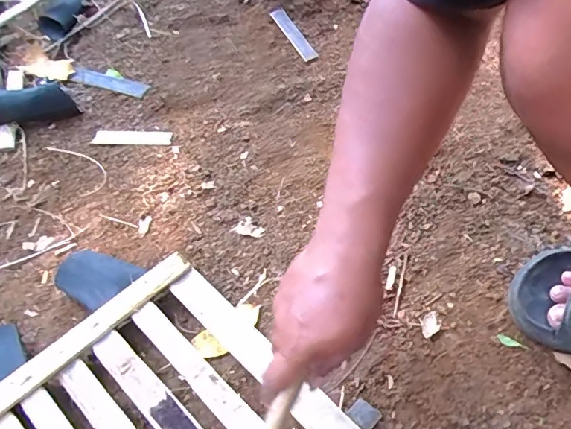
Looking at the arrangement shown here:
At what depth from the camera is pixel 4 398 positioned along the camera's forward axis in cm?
47.9

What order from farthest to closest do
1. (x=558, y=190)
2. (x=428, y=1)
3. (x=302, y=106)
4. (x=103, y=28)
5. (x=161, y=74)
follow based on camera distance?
(x=103, y=28) > (x=161, y=74) > (x=302, y=106) > (x=558, y=190) > (x=428, y=1)

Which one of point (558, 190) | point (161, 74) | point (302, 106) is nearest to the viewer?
point (558, 190)

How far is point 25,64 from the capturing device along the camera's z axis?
880 millimetres

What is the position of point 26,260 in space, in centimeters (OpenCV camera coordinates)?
(-33.4, 6.0, 64.0)

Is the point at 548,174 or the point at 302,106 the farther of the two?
the point at 302,106

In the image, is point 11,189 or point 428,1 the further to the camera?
point 11,189

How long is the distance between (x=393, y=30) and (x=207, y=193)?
376 millimetres

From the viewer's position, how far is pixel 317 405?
452 mm

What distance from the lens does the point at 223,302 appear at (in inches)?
21.53

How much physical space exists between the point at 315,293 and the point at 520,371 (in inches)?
10.26

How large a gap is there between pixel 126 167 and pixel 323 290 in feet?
1.47

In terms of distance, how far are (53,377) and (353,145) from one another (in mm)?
383

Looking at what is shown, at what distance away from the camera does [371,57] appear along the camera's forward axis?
1.156 feet

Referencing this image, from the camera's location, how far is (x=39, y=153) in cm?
75.2

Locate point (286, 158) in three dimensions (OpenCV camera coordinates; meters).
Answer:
(0.002, -0.078, 0.675)

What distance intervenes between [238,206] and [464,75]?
35.6cm

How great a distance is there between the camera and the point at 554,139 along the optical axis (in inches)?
11.76

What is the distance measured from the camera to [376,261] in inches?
14.31

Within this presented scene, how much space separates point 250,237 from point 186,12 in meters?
0.48

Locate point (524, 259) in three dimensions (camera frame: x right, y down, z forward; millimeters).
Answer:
(280, 53, 549)

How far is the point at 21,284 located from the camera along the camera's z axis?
2.034ft

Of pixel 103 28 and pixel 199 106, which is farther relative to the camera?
pixel 103 28
